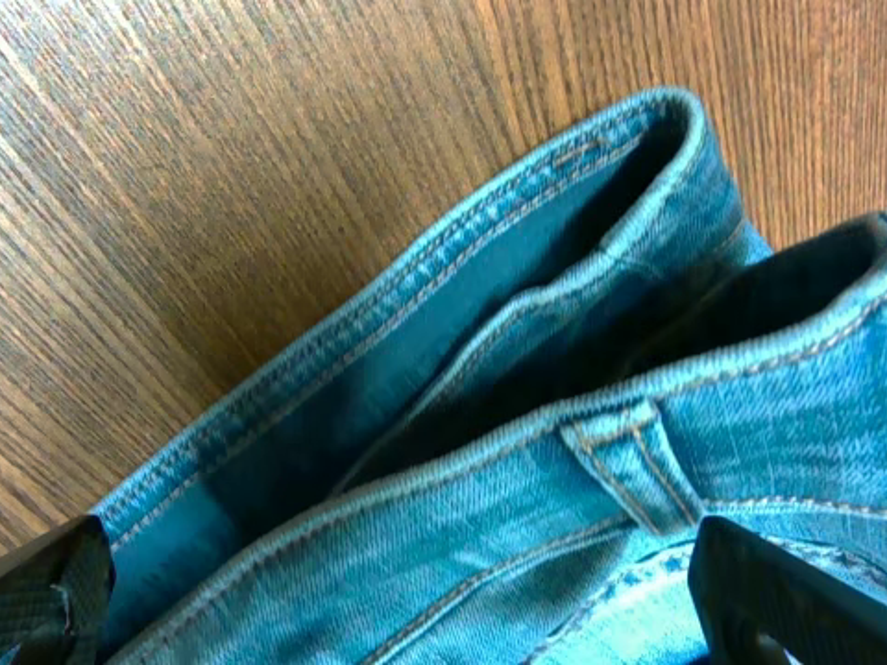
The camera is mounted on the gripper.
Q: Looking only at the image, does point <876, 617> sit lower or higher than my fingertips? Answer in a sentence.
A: In the image, point <876, 617> appears lower than the fingertips.
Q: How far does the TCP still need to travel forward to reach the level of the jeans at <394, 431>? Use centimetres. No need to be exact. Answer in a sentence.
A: In the pointing direction, the distance still to close between the jaws and the jeans at <394, 431> is 4 cm.
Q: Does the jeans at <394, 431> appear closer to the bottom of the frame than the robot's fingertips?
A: No.
